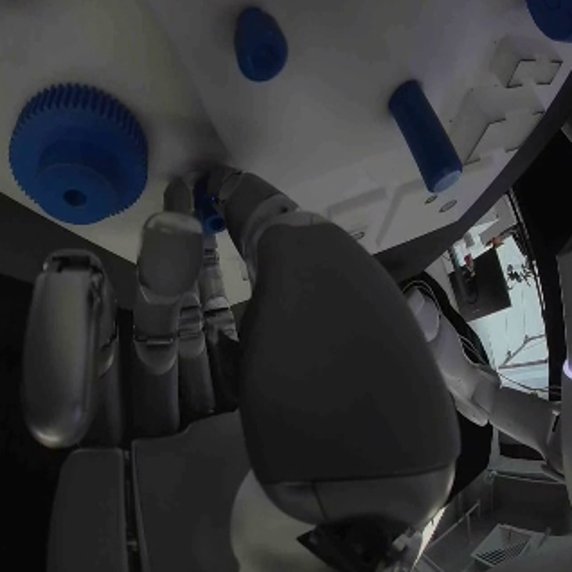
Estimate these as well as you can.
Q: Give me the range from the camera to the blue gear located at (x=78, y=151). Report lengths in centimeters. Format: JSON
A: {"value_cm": 5.8}
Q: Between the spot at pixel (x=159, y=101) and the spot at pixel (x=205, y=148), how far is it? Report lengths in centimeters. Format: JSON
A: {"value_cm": 3.1}
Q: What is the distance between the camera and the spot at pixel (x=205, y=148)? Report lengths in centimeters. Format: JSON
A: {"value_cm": 10.2}
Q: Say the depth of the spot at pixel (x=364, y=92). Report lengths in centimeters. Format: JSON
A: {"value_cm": 8.2}
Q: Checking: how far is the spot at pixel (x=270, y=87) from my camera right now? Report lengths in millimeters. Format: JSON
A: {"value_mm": 71}
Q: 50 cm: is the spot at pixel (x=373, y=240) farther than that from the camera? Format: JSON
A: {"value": false}
